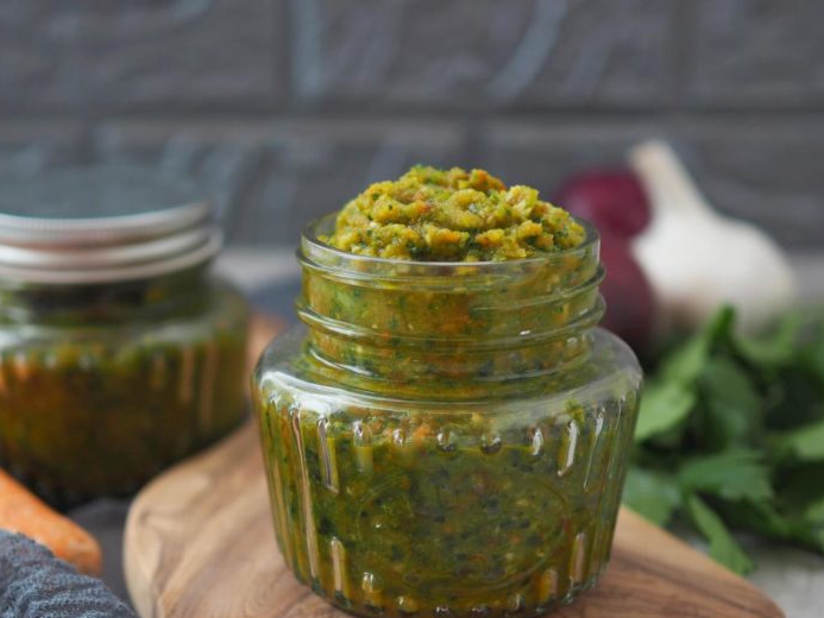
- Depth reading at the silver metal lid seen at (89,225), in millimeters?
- 539 millimetres
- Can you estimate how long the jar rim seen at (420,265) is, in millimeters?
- 65 millimetres
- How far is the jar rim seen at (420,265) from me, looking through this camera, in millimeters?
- 429 millimetres
